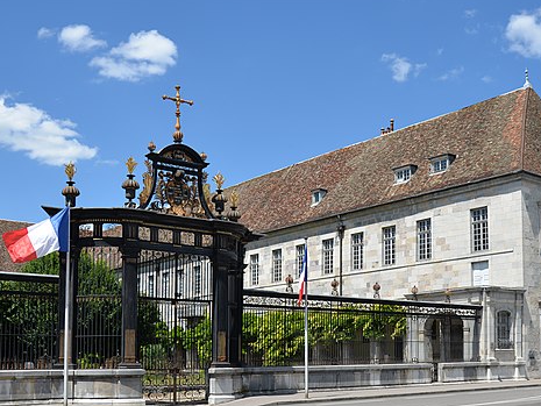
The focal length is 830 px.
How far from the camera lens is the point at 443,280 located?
4191cm

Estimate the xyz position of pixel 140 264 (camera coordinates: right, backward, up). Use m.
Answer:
(-3.37, -21.56, -1.60)

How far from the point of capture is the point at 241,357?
79.6ft

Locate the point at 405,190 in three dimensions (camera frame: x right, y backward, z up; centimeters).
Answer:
(735, -4487, 70)

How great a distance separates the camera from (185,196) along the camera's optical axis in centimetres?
2322

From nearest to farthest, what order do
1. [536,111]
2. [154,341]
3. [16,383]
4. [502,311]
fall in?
[16,383] < [154,341] < [502,311] < [536,111]

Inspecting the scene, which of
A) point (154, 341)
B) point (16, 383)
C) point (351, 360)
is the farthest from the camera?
point (351, 360)

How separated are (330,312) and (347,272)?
20.5m

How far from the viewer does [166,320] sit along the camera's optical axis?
2337 centimetres

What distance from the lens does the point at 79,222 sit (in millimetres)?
21087

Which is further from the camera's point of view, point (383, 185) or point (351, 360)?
point (383, 185)

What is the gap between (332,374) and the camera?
27477mm

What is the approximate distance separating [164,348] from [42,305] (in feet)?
13.5

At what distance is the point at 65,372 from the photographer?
1860 cm

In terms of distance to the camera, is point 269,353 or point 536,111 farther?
point 536,111

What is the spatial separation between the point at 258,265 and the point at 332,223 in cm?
865

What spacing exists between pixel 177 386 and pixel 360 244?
26.4 meters

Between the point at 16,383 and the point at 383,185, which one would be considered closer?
the point at 16,383

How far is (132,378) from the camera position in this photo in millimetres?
20619

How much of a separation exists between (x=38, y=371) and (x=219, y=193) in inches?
281

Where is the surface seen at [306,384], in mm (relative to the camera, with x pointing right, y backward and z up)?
(1063, -24249, -5343)

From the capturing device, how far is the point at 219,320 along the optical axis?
2275 centimetres

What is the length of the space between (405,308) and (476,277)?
32.1 ft
